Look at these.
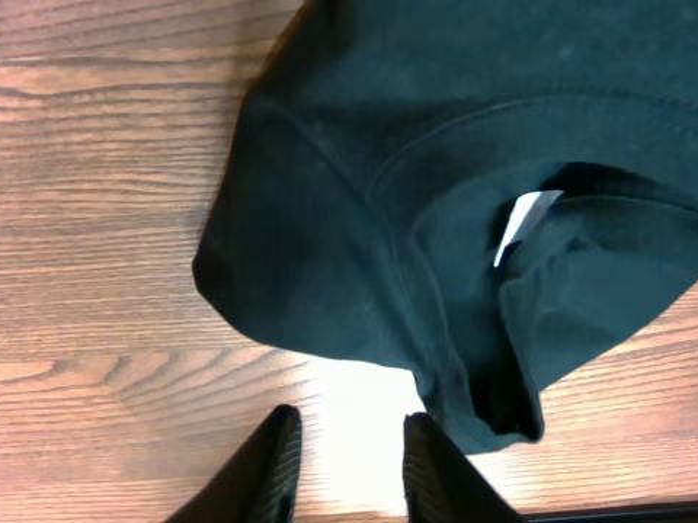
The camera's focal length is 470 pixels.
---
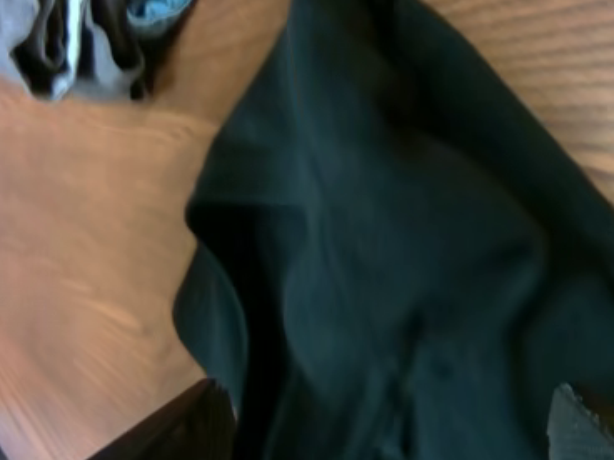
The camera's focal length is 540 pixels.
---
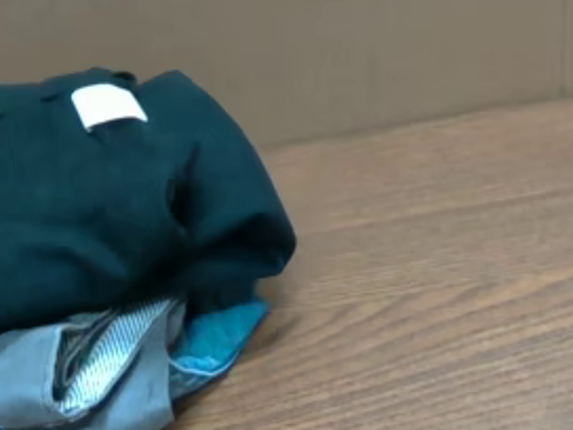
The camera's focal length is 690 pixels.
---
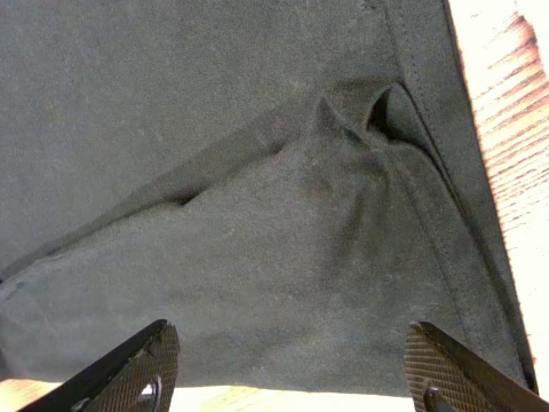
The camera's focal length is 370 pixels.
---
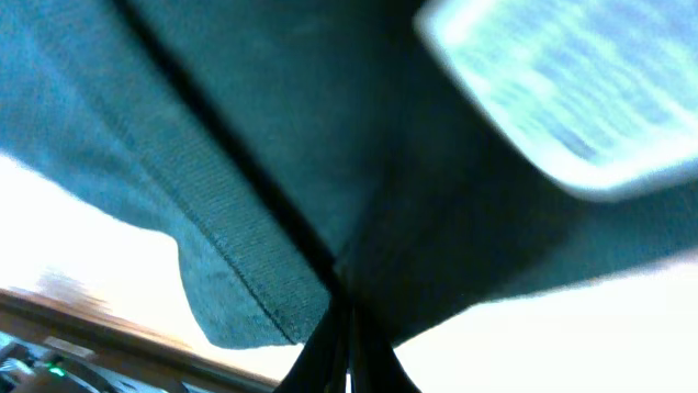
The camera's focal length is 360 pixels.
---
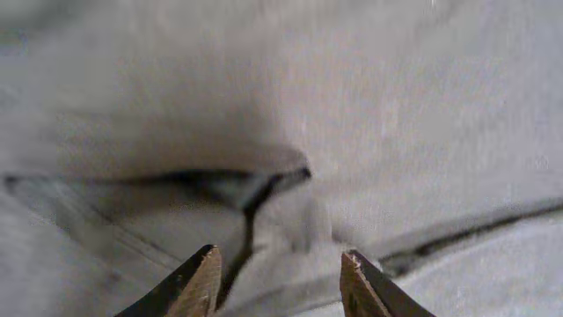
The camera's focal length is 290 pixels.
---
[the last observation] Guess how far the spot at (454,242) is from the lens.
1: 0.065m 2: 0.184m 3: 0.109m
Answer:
2
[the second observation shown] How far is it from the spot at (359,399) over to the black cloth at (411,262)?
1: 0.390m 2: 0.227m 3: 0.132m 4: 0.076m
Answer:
4
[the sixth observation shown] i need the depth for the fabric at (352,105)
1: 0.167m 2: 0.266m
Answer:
1
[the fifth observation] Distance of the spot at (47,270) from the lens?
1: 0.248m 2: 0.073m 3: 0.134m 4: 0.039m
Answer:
1
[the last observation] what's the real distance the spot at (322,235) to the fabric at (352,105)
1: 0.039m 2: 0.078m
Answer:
2
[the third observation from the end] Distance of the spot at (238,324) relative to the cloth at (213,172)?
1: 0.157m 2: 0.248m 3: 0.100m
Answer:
3
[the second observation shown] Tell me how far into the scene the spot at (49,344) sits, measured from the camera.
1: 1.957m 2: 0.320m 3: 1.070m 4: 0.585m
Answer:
4
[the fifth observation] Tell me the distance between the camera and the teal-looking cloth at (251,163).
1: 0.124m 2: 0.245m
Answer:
1
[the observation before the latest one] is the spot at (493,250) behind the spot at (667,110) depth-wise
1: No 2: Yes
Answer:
2
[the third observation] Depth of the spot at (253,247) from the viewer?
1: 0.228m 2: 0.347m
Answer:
2
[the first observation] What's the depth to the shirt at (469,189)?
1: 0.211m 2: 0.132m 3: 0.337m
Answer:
1
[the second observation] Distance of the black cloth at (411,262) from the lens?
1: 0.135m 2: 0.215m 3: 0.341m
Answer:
2
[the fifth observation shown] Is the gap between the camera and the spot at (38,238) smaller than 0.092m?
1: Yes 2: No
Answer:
2
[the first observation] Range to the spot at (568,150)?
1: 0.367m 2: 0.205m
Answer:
2
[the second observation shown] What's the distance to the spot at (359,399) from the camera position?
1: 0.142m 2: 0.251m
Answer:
2
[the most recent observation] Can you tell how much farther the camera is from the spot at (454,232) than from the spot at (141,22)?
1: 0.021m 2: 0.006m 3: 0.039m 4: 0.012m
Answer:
3
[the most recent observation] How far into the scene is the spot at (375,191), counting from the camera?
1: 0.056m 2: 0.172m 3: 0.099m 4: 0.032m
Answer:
2
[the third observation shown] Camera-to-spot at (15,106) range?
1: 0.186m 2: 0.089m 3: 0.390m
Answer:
3
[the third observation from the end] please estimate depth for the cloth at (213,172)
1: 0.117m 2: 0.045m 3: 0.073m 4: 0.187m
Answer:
4
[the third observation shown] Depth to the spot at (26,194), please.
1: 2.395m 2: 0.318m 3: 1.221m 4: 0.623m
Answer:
2
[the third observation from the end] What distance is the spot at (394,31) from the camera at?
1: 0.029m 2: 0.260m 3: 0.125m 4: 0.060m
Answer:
3
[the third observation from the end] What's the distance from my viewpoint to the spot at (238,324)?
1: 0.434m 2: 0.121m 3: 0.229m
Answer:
3
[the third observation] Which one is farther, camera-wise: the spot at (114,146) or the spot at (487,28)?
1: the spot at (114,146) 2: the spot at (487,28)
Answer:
2
